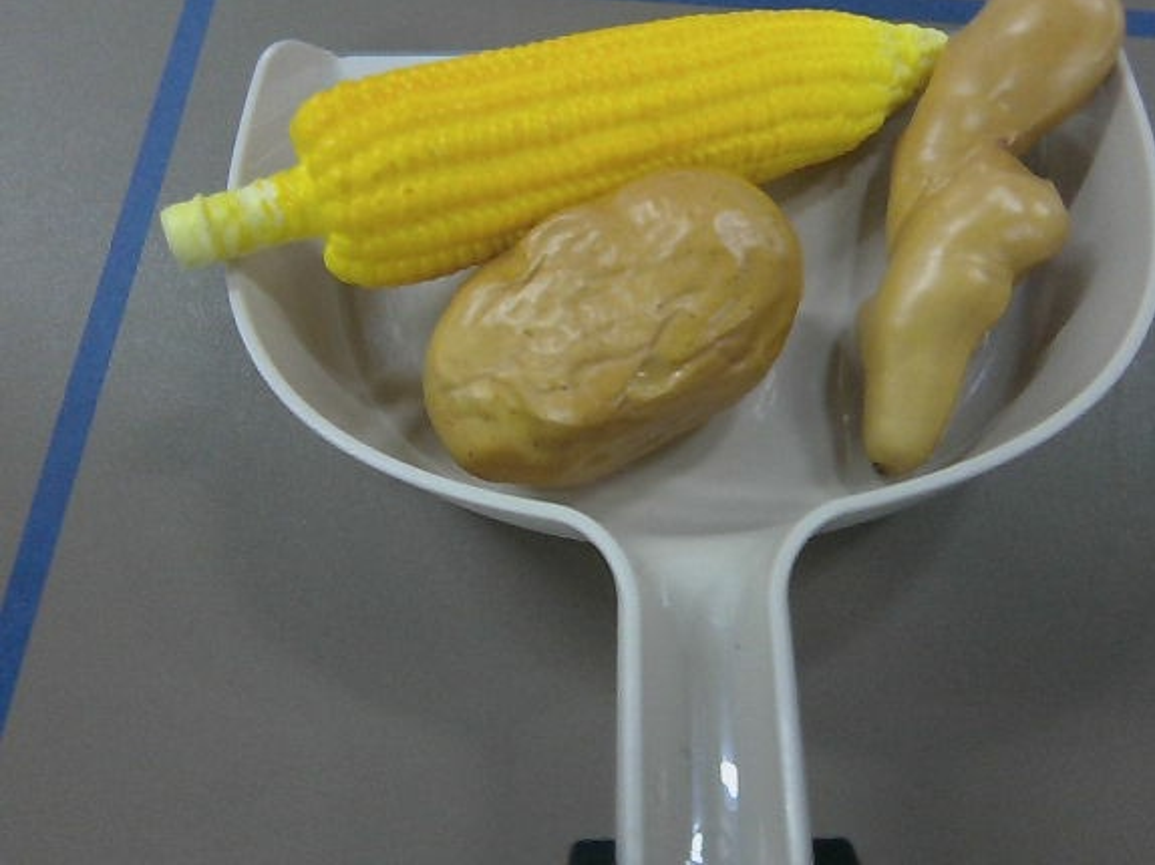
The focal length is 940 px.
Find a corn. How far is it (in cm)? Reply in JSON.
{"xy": [431, 161], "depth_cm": 20.4}
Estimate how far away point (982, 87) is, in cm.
23.0
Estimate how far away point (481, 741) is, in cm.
22.7
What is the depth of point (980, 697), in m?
0.227
